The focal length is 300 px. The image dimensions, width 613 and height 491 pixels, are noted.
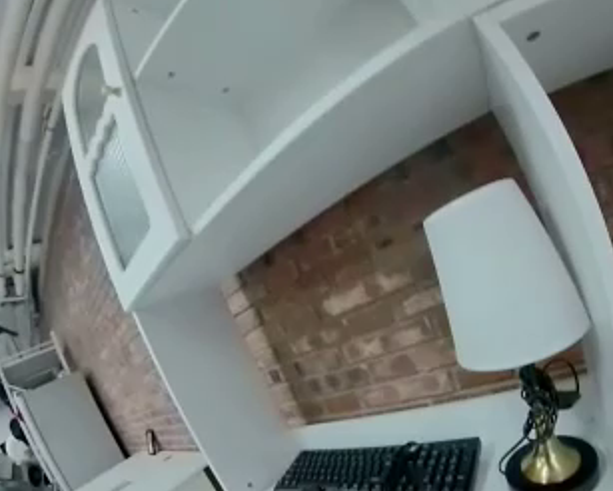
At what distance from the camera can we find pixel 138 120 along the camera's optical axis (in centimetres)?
48.7

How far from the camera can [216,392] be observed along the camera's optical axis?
629mm

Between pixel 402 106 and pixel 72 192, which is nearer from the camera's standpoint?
pixel 402 106

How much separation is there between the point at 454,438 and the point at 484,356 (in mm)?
275

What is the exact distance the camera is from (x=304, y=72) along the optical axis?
60.7cm

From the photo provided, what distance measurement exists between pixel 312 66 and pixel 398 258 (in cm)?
40.8

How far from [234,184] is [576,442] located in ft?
1.893

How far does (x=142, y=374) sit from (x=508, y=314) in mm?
1683

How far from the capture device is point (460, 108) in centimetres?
40.0

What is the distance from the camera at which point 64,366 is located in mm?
2431

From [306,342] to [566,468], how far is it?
609 millimetres

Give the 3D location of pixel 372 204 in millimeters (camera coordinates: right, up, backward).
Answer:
(129, 84, -615)

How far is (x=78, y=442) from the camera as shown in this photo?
68.78 inches

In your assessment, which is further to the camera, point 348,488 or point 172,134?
point 172,134

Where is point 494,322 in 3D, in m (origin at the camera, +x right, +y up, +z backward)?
(0.186, -0.066, -0.264)

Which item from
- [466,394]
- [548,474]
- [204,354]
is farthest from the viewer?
[204,354]

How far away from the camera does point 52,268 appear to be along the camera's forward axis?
2248mm

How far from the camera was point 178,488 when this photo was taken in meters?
0.846

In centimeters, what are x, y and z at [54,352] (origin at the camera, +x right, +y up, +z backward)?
(-252.7, -85.7, -244.1)

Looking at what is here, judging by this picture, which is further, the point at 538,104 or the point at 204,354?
the point at 204,354

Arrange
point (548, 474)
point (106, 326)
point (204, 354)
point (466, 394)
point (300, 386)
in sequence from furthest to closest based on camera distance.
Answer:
point (106, 326)
point (300, 386)
point (204, 354)
point (466, 394)
point (548, 474)

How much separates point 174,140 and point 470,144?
495 mm

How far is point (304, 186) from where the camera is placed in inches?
18.35
